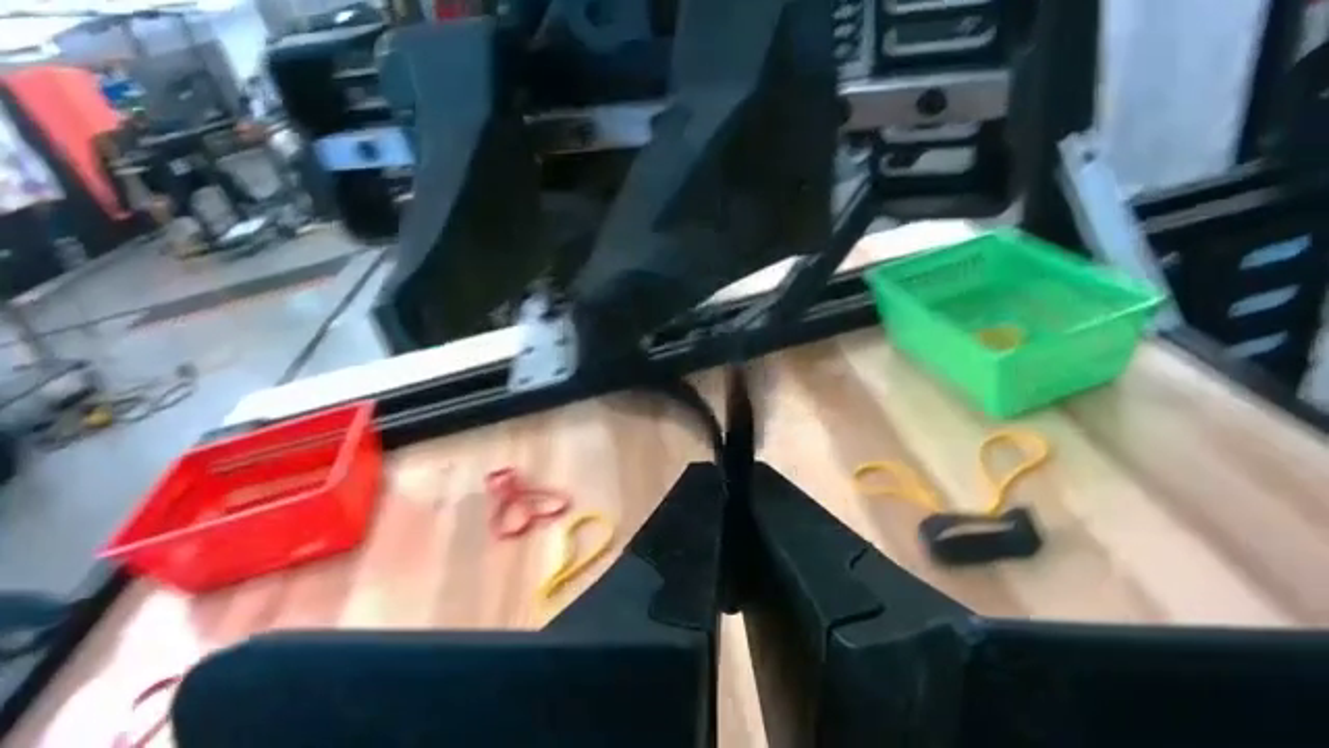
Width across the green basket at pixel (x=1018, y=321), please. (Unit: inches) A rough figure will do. 7 in
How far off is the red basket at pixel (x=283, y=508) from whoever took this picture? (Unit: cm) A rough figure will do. 42 cm
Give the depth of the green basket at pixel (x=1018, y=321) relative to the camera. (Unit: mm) 488 mm
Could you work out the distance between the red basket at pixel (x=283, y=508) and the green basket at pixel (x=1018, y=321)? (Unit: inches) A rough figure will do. 20 in
